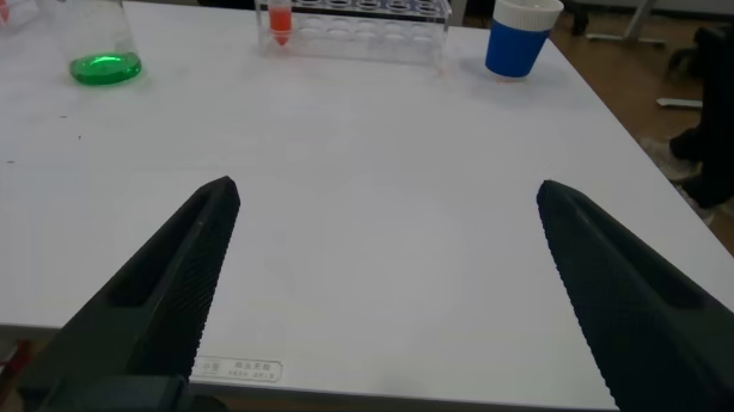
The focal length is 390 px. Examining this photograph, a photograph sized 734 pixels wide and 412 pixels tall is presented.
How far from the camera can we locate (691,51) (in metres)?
2.48

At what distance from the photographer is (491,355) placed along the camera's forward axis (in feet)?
0.77

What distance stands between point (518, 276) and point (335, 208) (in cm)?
14.7

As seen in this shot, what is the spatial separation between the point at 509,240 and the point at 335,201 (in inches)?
5.57

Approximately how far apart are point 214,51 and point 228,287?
1.230 ft

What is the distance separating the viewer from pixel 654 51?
2659 millimetres

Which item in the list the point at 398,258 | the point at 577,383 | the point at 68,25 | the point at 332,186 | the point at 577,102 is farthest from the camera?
the point at 577,102

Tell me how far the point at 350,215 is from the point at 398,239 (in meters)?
0.04

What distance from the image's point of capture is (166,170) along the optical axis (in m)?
0.33

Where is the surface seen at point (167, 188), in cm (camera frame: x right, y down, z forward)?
(-16.3, -1.5, 31.4)

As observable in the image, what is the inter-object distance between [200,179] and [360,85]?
0.754 feet

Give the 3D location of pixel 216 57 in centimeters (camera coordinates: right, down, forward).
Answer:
(-19.3, -19.0, 49.3)

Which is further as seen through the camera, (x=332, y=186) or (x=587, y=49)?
(x=587, y=49)

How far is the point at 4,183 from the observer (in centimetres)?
30.3

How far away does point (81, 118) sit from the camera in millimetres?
375

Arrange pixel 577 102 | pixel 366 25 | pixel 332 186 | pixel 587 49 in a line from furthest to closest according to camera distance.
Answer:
pixel 587 49 → pixel 366 25 → pixel 577 102 → pixel 332 186

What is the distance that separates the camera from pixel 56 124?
0.36 meters

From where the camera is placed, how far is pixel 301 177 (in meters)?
0.34

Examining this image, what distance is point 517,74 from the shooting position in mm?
504

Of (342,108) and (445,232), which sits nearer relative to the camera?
(445,232)

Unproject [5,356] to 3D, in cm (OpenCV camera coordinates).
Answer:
(-78.0, 32.5, 81.2)

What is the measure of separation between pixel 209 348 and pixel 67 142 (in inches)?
10.28
